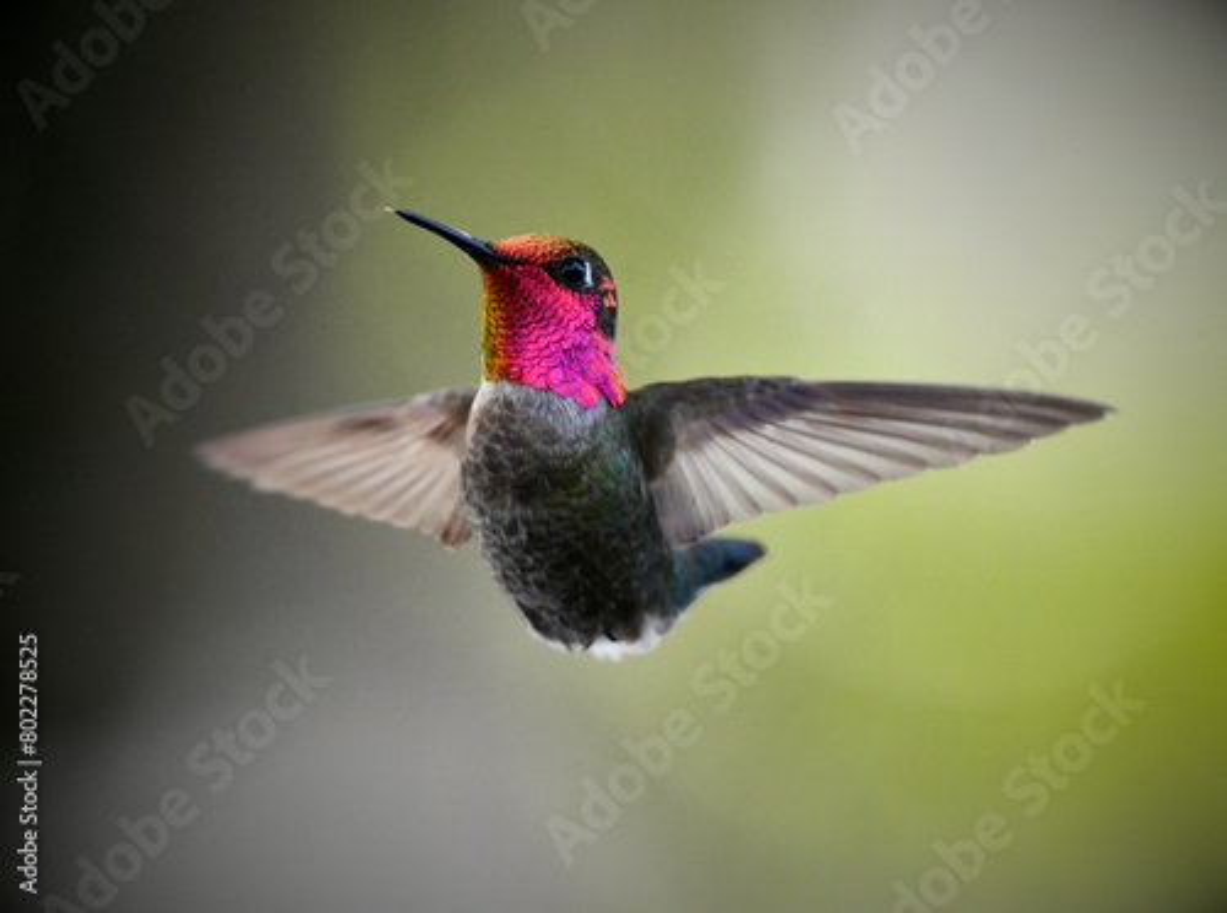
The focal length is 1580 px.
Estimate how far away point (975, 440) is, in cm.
17.0
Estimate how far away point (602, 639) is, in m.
0.198
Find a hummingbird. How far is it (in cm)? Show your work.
Pixel: (612, 452)
Edges: (200, 452), (1105, 408)
Size in pixels = √((1105 - 200)² + (452 - 408)²) = 906 px
Real size ≈ 10.7 cm
Depth = focal length × real size / size in pixels = 1580 × 10.7 / 906 = 18.7 cm
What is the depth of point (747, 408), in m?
0.189
